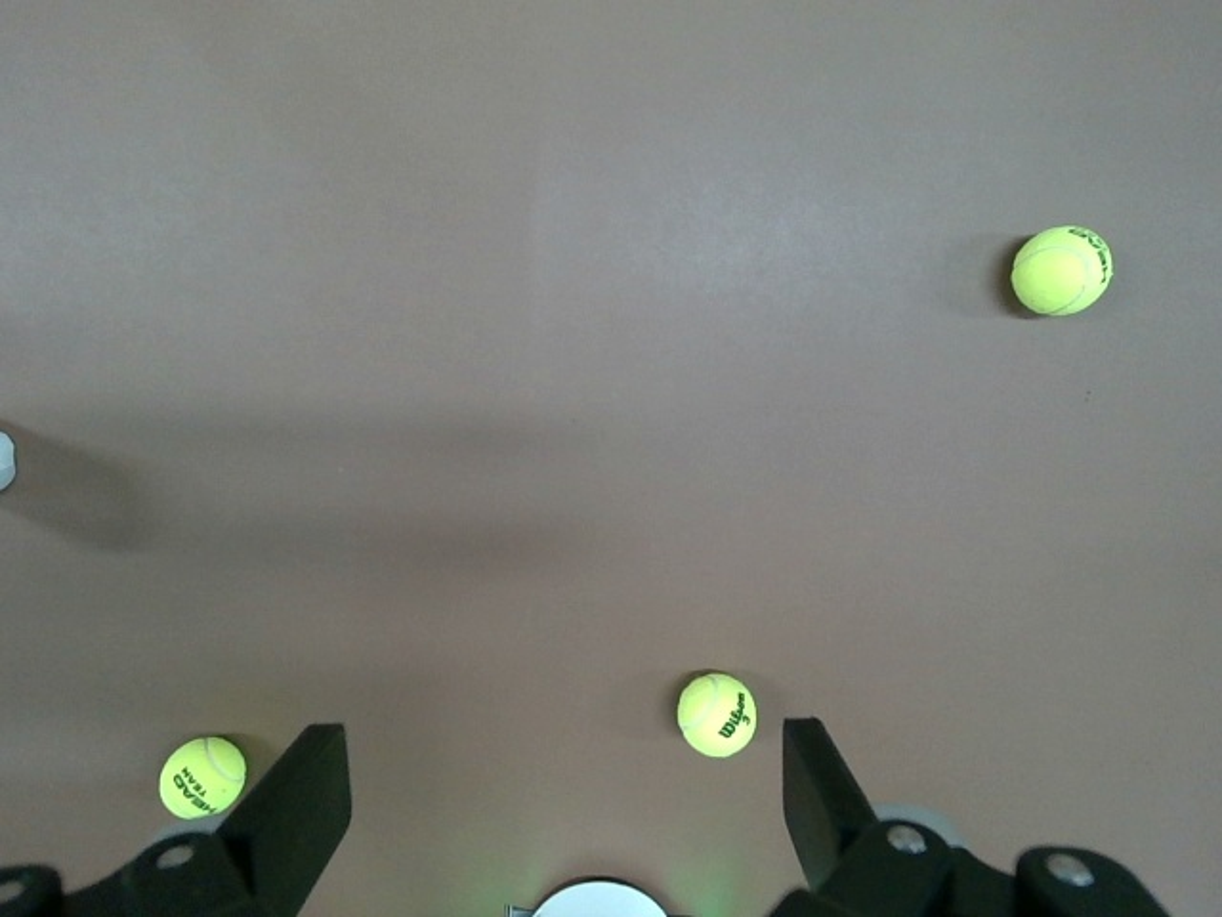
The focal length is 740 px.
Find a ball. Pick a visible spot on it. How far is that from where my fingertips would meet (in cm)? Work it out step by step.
Where the fingertips would meet: at (566, 730), depth ≈ 16.4 cm
Ball: at (1062, 266), depth ≈ 54.7 cm
Forward = object depth − fingertip depth = 54.7 − 16.4 = 38.3 cm
Right of the fingertips ≈ 34.5 cm
Down from the fingertips ≈ -20.6 cm
Total distance = √(forward² + right² + down²) = √(38.3² + 34.5² + (-20.6)²) = 55.5 cm
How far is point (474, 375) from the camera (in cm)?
61.9
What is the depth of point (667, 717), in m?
0.679
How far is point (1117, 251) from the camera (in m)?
0.591
